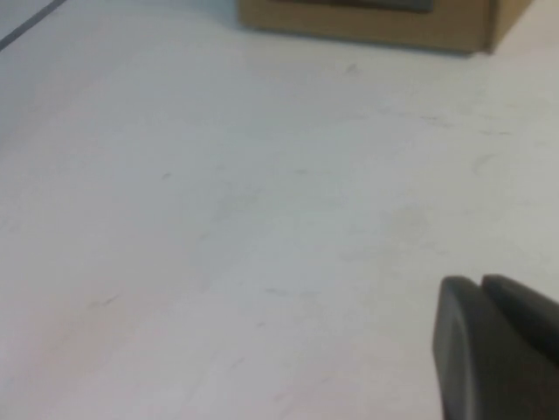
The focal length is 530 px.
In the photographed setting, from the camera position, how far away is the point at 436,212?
281 millimetres

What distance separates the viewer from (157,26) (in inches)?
21.06

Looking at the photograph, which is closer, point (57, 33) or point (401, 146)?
point (401, 146)

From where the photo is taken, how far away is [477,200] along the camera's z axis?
28.1 centimetres

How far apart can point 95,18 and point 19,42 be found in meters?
0.084

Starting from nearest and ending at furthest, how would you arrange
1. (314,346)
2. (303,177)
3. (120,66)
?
1. (314,346)
2. (303,177)
3. (120,66)

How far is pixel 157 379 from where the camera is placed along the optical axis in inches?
9.50

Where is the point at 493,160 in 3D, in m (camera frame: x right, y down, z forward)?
(0.126, -0.031, 0.302)

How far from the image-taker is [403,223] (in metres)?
0.279

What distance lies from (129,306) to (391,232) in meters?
0.142

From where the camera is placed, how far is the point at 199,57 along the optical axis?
47.0 cm

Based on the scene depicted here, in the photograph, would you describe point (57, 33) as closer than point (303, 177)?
No

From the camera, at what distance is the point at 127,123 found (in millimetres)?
410

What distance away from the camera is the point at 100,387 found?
0.244 metres

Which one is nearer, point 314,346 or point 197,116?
point 314,346

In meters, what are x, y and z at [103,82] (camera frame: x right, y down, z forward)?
(-0.149, -0.117, 0.468)

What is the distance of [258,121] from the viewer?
0.378 m

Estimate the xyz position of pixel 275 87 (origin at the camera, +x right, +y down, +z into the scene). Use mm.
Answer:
(2, -99, 407)

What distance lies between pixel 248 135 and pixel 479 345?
305 mm

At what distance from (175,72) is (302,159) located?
182 mm

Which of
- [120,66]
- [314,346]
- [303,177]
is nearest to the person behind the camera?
[314,346]

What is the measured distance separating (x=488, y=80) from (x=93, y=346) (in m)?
0.297

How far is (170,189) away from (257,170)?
5.7 cm
